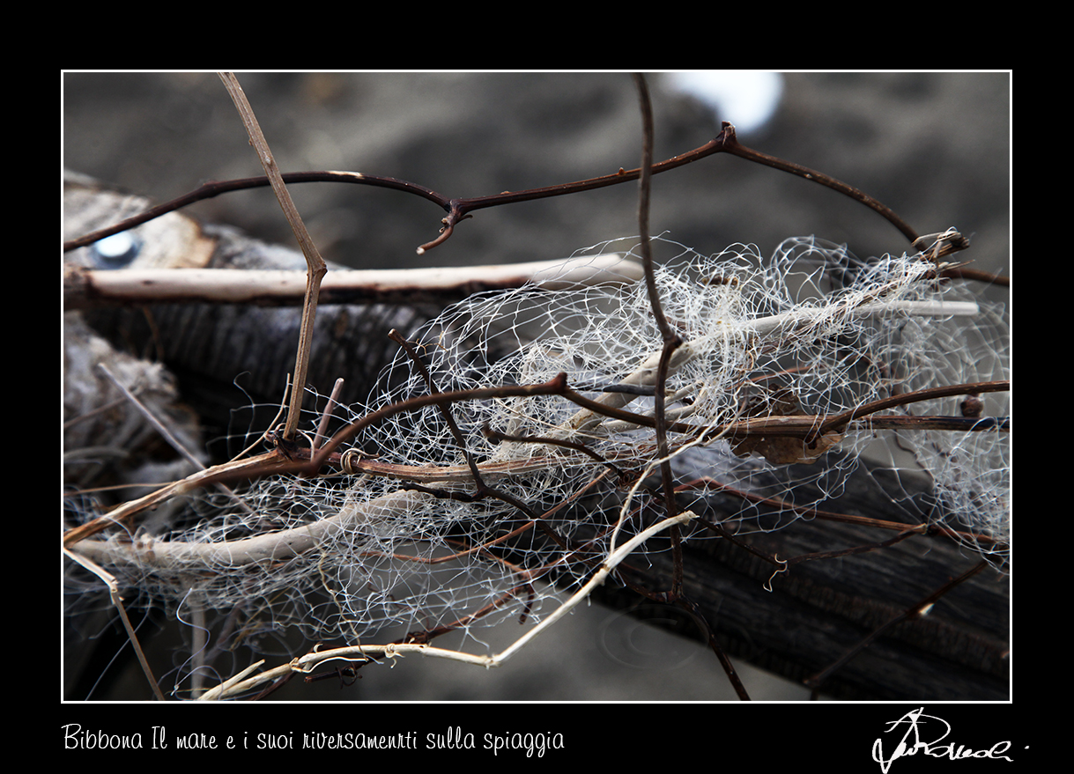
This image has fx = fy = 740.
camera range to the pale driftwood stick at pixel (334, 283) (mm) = 368
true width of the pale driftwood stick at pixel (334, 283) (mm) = 13
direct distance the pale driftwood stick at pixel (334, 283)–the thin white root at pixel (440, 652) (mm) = 204
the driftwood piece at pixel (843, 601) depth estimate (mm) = 352
